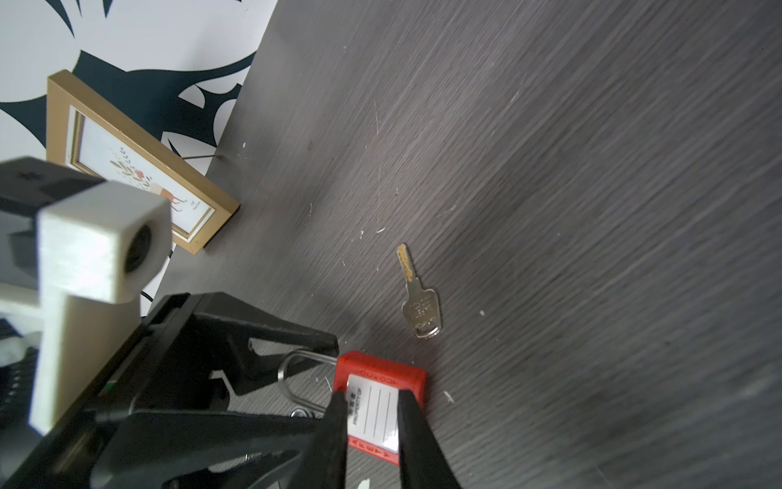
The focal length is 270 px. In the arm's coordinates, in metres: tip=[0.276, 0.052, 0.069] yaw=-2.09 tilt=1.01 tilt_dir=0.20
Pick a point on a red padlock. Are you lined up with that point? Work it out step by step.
Red padlock: pixel (382, 372)
Going straight down, the gripper lands at: (456, 376)
Offset right in the picture ≈ -0.027 m
Offset up in the picture ≈ 0.002 m
Picture right, in the arm's axes = (cos(yaw), sin(yaw)) = (cos(-2.09), sin(-2.09)) = (-0.496, -0.868)
Picture up, in the arm's axes = (-sin(yaw), cos(yaw)) = (0.868, -0.496)
Move = offset right × picture right + offset up × picture up = -0.027 × (-0.496, -0.868) + 0.002 × (0.868, -0.496) = (0.015, 0.022) m
New position = tip + move = (0.276, 0.052) + (0.015, 0.022) = (0.291, 0.074) m
Distance to move = √(0.015² + 0.022²) = 0.027 m
Lined up (within 0.02 m)? 0.027 ≥ 0.02, so no
